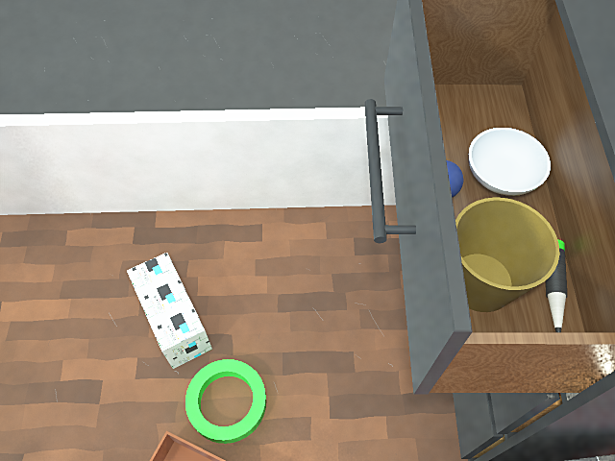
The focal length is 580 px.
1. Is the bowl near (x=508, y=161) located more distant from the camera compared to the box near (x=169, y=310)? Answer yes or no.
No.
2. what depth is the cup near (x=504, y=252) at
54.1 centimetres.
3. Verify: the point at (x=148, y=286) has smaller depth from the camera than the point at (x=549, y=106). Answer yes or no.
No.
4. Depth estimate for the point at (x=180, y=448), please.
79.0 centimetres.
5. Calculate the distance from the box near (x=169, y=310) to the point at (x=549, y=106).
54.4 centimetres.
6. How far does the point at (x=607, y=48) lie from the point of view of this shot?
47.5 centimetres.
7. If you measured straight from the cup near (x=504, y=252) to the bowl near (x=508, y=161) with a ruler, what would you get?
12.0 centimetres.
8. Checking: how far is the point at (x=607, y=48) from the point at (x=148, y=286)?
63.1 centimetres.
